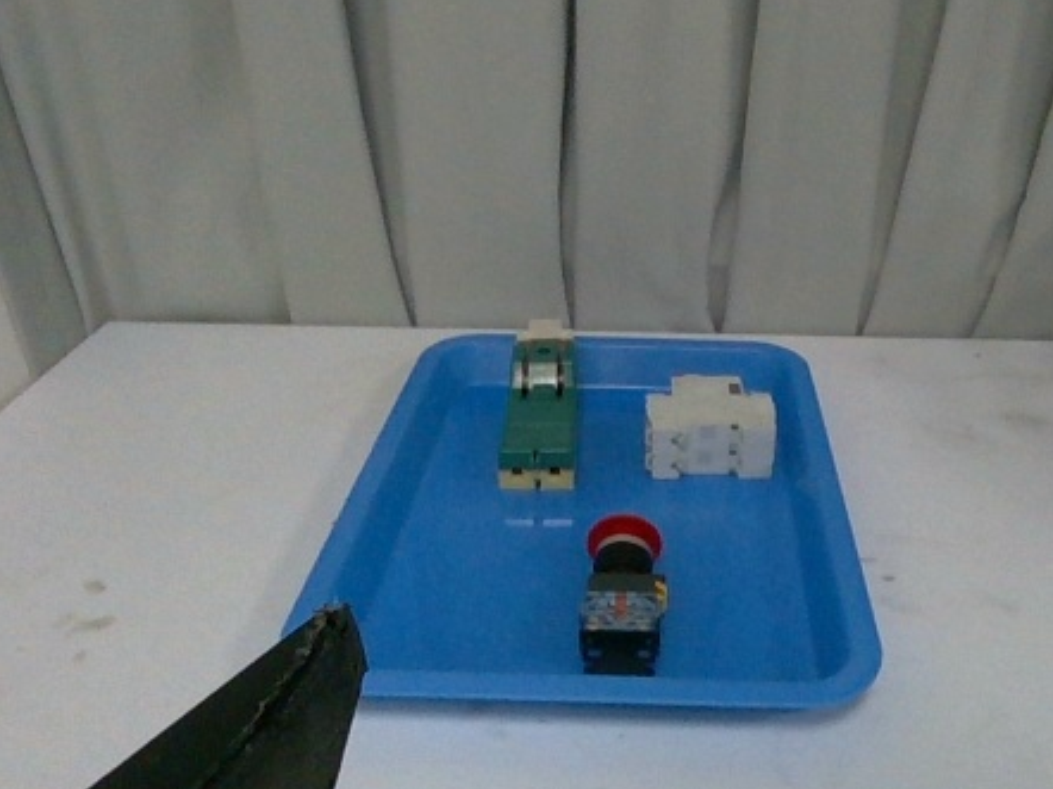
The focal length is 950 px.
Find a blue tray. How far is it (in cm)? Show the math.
Location: (458, 570)
Edge pixels: (342, 513), (849, 527)
Size in pixels = √((849 - 342)² + (527 - 513)²) = 507 px
True size ≈ 26.3 cm
Depth = focal length · true size / size in pixels = 950 · 26.3 / 507 = 49.3 cm
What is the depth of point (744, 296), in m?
0.72
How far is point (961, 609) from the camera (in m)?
0.49
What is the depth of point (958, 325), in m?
0.74
